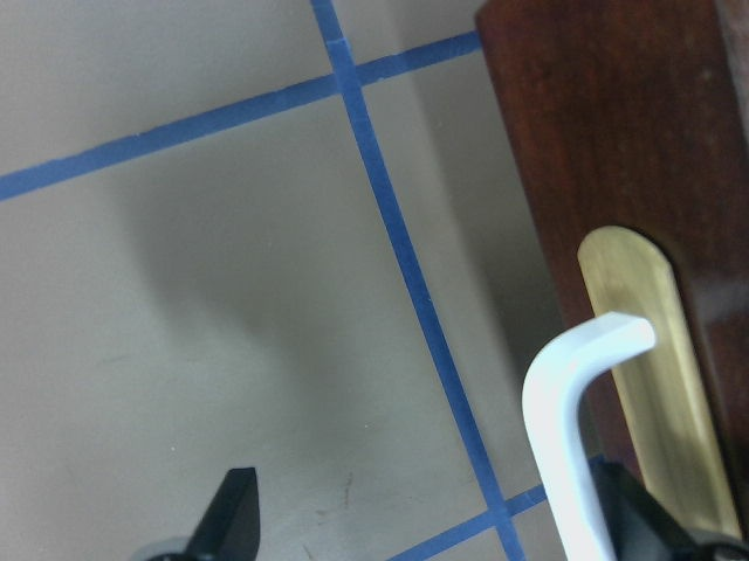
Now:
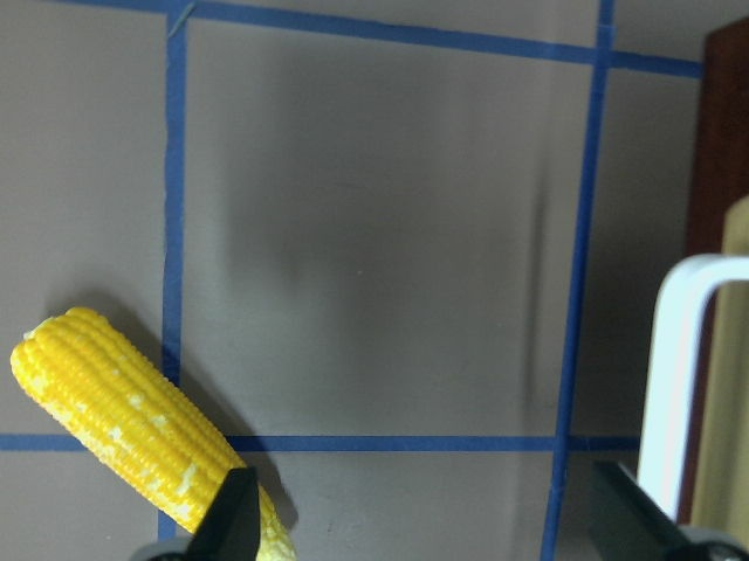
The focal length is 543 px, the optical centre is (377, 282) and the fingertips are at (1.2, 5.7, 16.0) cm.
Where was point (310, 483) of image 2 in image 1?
out of view
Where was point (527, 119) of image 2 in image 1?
[291, 188]
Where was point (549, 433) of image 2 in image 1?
[482, 508]
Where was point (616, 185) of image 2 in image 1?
[429, 213]
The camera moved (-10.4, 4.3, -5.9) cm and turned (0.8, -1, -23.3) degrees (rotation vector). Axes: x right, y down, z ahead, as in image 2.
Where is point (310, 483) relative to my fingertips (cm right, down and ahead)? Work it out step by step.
Same point in image 1: out of view, so can't triangulate
Estimated depth ≈ 32.8 cm
Right of the camera = (x - centre x) × depth / focal length = (310 - 377) × 32.8 / 543 = -4.0 cm
Down from the camera = (y - centre y) × depth / focal length = (483 - 282) × 32.8 / 543 = 12.1 cm
From the fingertips = (right, down, depth) - fingertips = (-4.0, 12.1, 32.8) - (1.2, 5.7, 16.0) = (-5.2, 6.4, 16.8) cm
If I closed now, would that point be between the fingertips? no
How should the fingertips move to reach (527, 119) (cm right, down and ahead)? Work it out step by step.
Same point in image 1: (291, 188)
Lens distortion: small
With the camera's turn undone = (291, 188) rotated by (-0.8, 1, 23.3) degrees = (343, 171)
Disparity in x = 343 - 527 = -184 px
Pixels from centre = 343 - 377 = -34 px
Depth = (focal length × move right - pixels from centre × move ahead) / disparity = (543 × (-10.4) - (-34) × (-5.9)) / (-184) = (-5647.2 - 200.6) / (-184) = -5847.8 / (-184) = 31.8 cm
Right of the camera = (x - centre x) × depth / focal length = (527 - 377) × 31.8 / 543 = 8.8 cm
Down from the camera = (y - centre y) × depth / focal length = (119 - 282) × 31.8 / 543 = -9.5 cm
From the fingertips = (right, down, depth) - fingertips = (8.8, -9.5, 31.8) - (1.2, 5.7, 16.0) = (7.6, -15.2, 15.8) cm
If I closed now, would that point be between the fingertips? no
